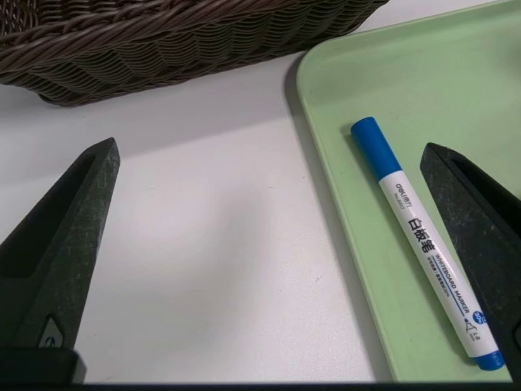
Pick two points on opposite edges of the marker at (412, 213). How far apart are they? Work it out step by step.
Actual size ~ 14.4 cm
Edge pixels: (363, 119), (494, 369)
Size in pixels = sqrt((494 - 363)**2 + (369 - 119)**2) = 282 px
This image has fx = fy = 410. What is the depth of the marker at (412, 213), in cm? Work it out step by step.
Distance = focal length * actual size / size in pixels = 410 * 14.4 / 282 = 20.9 cm
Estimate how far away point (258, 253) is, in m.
0.239
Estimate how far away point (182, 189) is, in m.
0.258
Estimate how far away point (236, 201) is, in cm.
25.2
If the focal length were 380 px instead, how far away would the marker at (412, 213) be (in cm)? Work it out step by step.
Distance = focal length * actual size / size in pixels = 380 * 14.4 / 282 = 19.4 cm
